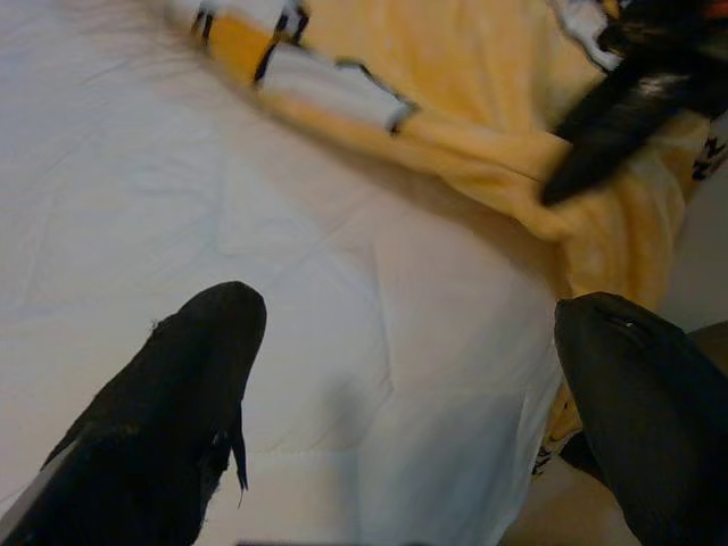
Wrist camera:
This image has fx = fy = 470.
Q1. Between the point at (221, 208) and the point at (184, 399), which is further from where the shot was taken?
A1. The point at (221, 208)

Q2. Need depth of the point at (421, 505) from the camera. Use cm.
A2. 24.2 cm

Q3. How far away from the viewer does the point at (513, 85) sit? Use cm.
A3. 29.3 cm

Q4. How far is the point at (421, 505) located from the point at (184, 399)? Use cm.
A4. 20.8 cm

Q5. Determine whether the point at (193, 26) is positioned farther from the camera than the point at (580, 393).
A5. Yes

Q6. Any idea how far the point at (46, 87) is from the point at (513, 85)? Use cm.
A6. 37.1 cm

Q7. At what distance from the camera does the point at (46, 87) appear? Use cm.
A7. 38.7 cm

